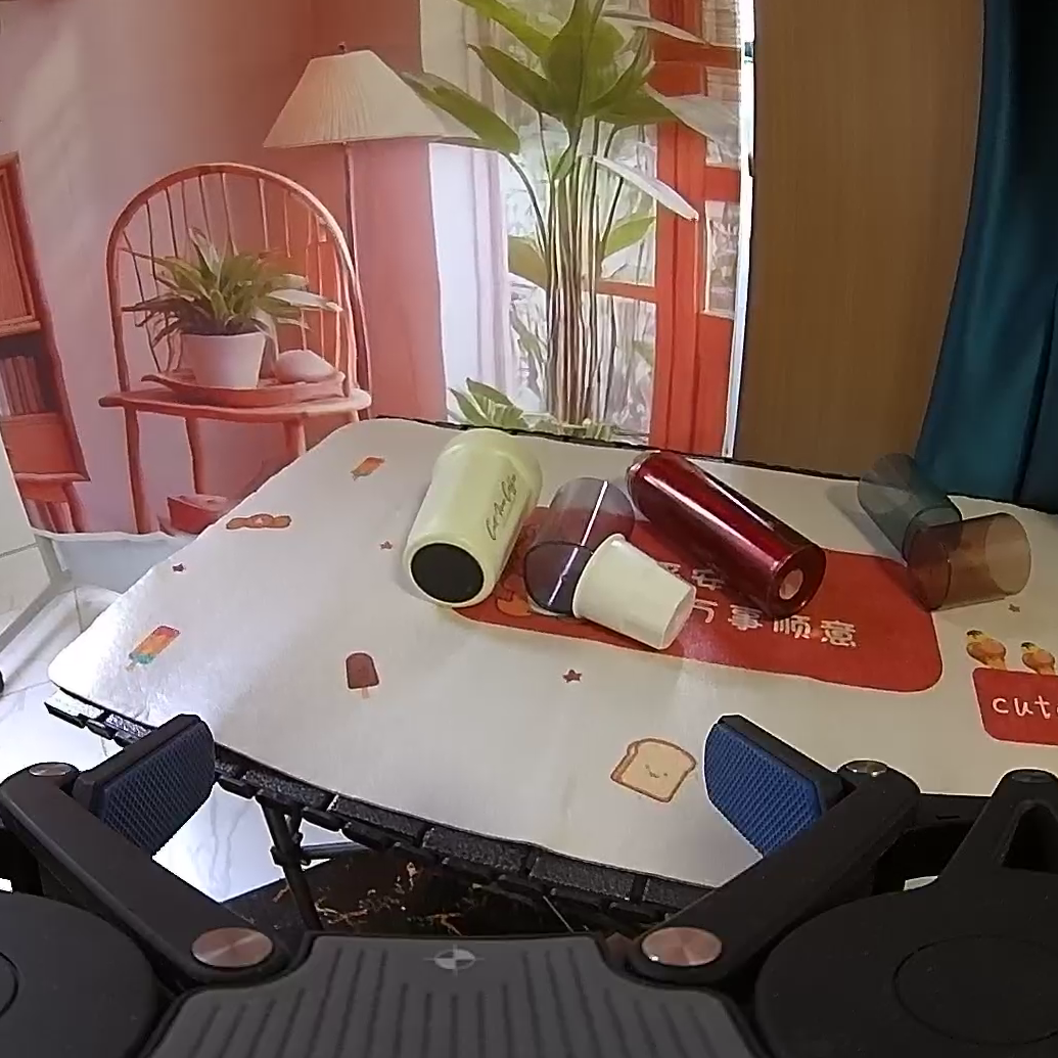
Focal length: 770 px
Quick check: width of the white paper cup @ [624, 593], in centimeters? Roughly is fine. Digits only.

5

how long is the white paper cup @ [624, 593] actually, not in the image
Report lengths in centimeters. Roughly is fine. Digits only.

7

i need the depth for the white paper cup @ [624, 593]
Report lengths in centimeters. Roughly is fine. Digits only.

49

